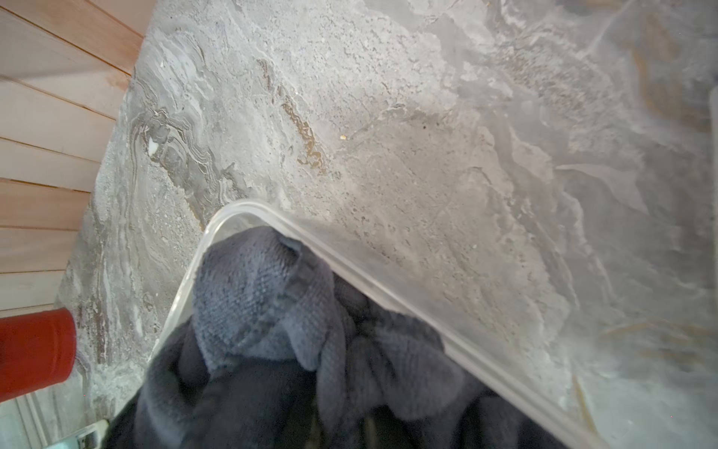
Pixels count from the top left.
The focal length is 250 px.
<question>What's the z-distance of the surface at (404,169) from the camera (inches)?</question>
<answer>~6.4 inches</answer>
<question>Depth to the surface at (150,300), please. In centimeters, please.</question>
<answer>~27.2 centimeters</answer>
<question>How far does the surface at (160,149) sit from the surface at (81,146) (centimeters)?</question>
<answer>~19.4 centimeters</answer>
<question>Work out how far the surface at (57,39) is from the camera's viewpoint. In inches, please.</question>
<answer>~11.9 inches</answer>
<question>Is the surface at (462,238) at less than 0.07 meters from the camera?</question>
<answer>No</answer>
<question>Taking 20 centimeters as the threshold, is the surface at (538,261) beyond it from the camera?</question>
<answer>No</answer>
